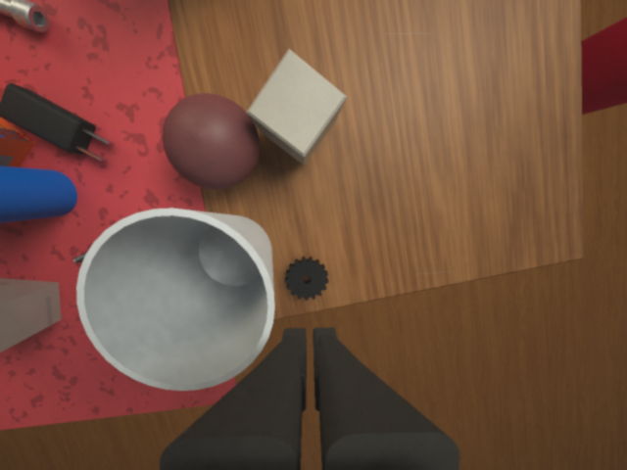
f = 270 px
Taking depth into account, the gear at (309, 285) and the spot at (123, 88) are 0.193m apart.
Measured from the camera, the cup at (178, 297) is 0.169m away.
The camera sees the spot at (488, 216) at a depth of 0.212m.
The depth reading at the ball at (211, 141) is 0.140m.
